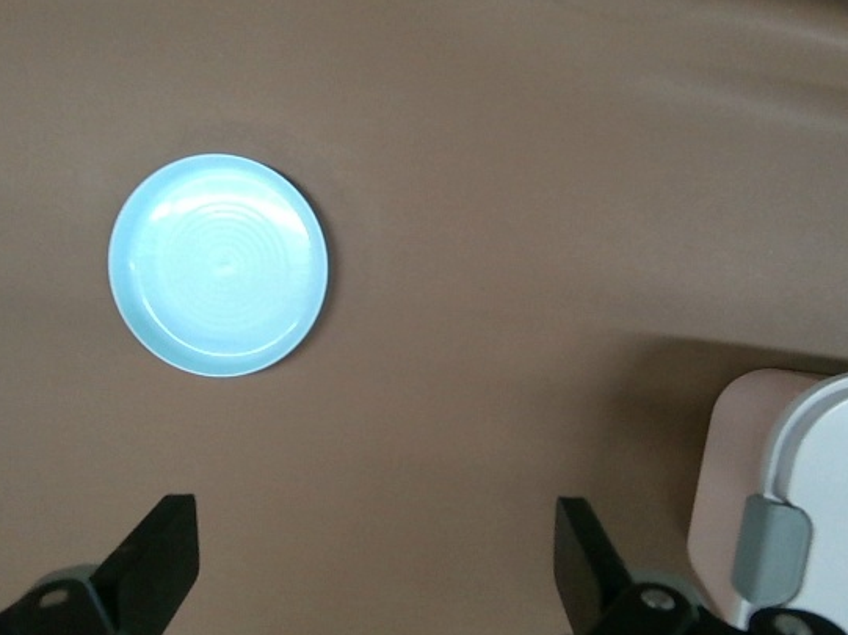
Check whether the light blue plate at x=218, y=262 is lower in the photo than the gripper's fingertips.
no
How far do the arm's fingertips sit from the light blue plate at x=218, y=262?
0.394 m
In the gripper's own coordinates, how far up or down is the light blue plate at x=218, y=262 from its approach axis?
up by 0.064 m
